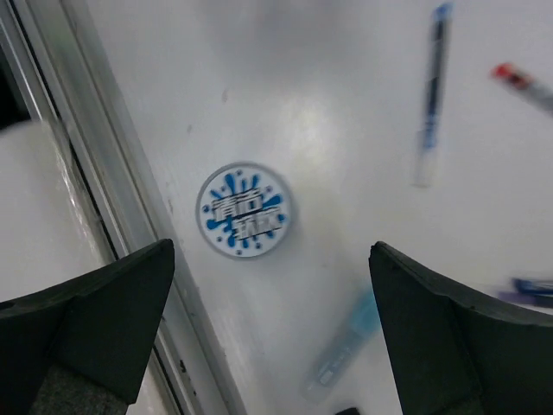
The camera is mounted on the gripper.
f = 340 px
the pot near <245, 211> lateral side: left
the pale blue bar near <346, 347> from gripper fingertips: 0.171 metres
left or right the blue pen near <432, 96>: right
